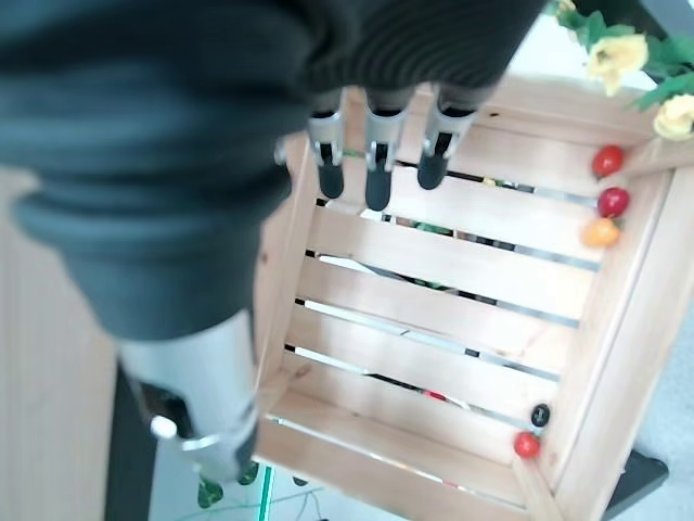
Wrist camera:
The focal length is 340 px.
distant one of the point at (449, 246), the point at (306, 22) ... the point at (449, 246)
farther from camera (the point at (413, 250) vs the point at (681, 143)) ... the point at (413, 250)
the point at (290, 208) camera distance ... 34.4 cm
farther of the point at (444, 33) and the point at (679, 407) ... the point at (679, 407)
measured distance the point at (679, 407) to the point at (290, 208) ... 58.1 cm
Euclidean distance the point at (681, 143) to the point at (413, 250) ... 21.8 cm
